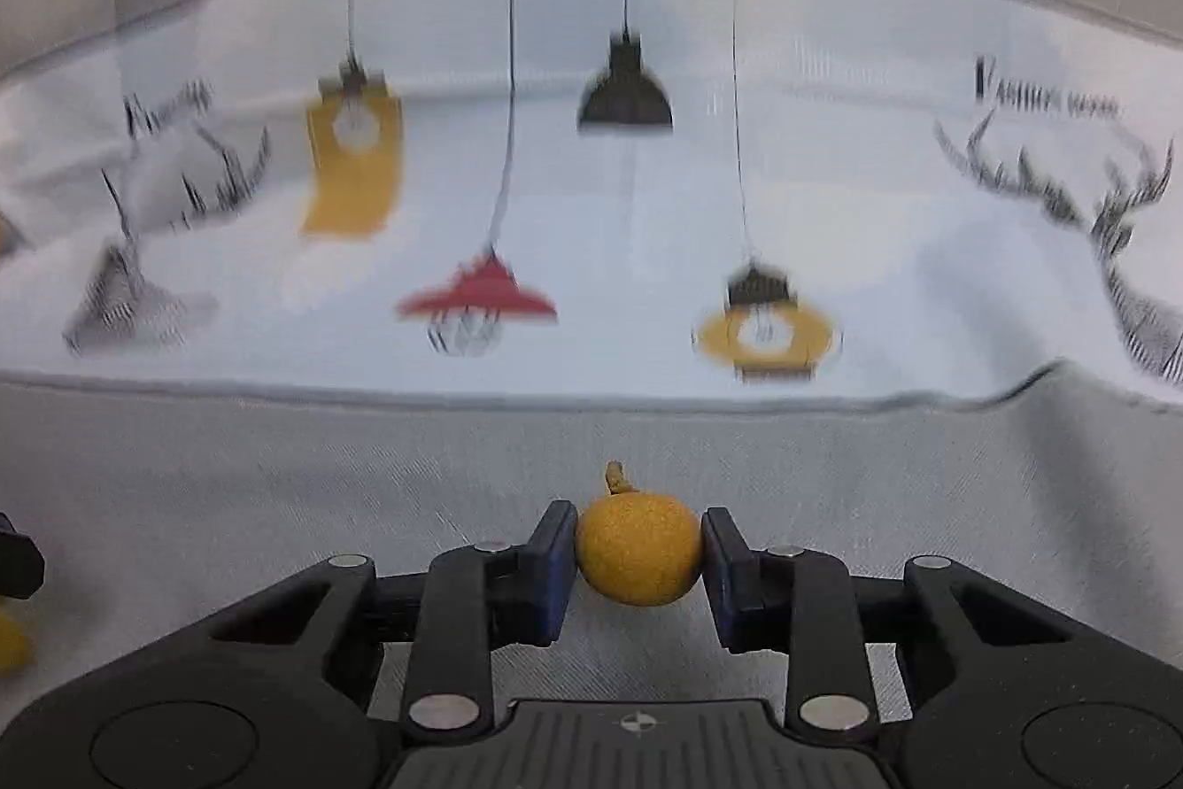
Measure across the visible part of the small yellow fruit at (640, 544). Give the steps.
Real span ≈ 2.4 cm
Edges: (612, 598), (666, 495)
Apparent span = √((666 − 612)² + (598 − 495)²) = 116 px
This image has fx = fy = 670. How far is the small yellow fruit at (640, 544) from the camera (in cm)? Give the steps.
Distance from the camera = focal length × real span ÷ apparent span = 670 × 2.4 ÷ 116 = 13.9 cm
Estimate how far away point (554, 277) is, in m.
0.322
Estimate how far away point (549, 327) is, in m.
0.294
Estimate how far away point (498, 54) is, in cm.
35.8
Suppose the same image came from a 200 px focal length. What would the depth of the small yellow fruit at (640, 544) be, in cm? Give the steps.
Distance from the camera = focal length × real span ÷ apparent span = 200 × 2.4 ÷ 116 = 4.1 cm
